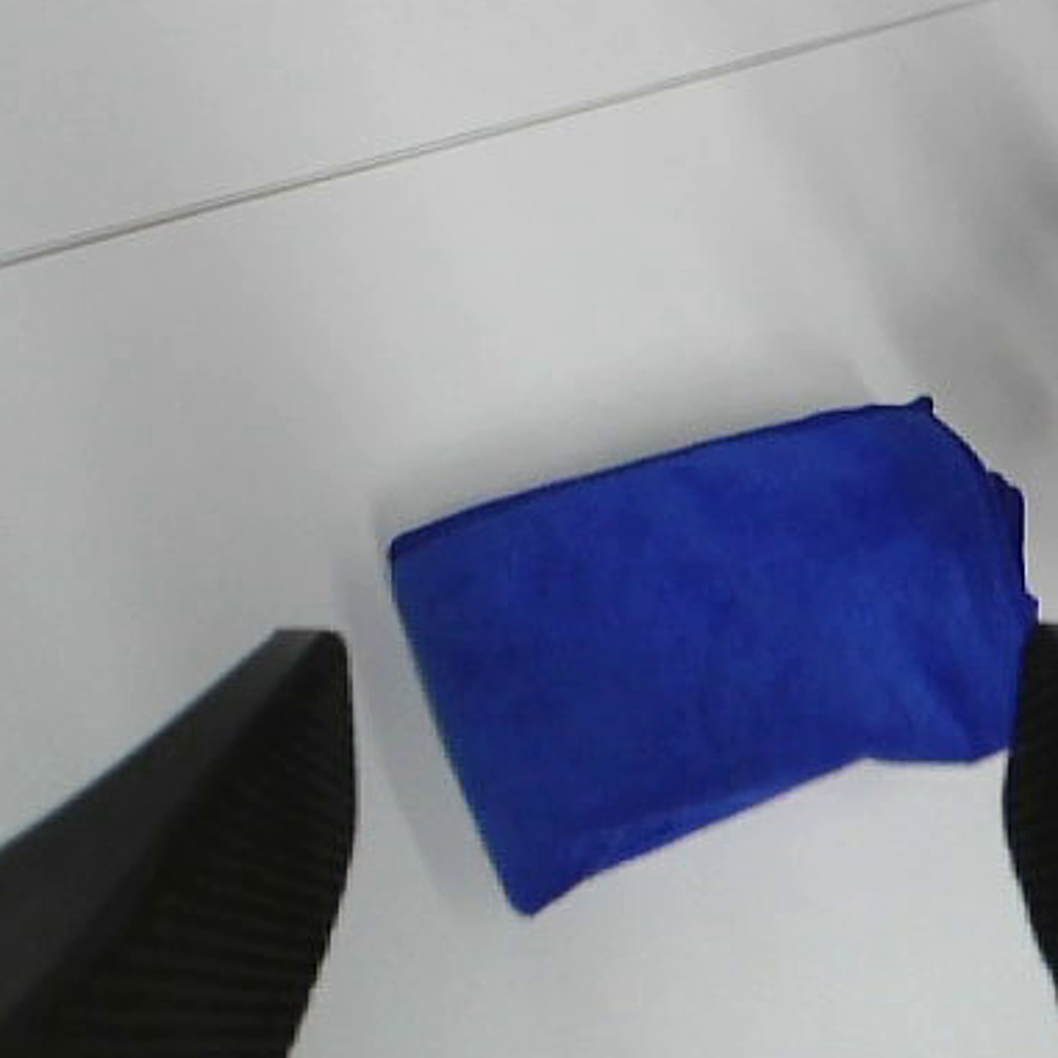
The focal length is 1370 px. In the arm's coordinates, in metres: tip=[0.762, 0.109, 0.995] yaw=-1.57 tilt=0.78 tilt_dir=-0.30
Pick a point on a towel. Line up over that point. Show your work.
Towel: at (701, 631)
Spot straight below the gripper: (355, 842)
Offset right in the image ≈ 0.083 m
Offset up in the image ≈ 0.054 m
Image right, in the arm's axes = (cos(yaw), sin(yaw)) = (cos(-1.57), sin(-1.57)) = (0.001, -1.000)
Image up, in the arm's axes = (-sin(yaw), cos(yaw)) = (1.000, 0.001)
Move = offset right × image right + offset up × image up = 0.083 × (0.001, -1.000) + 0.054 × (1.000, 0.001) = (0.054, -0.083) m
Target = tip + move = (0.762, 0.109) + (0.054, -0.083) = (0.816, 0.026) m
Distance to move = √(0.054² + (-0.083)²) = 0.099 m
Lined up already (within 0.02 m)? 0.099 ≥ 0.02, so no
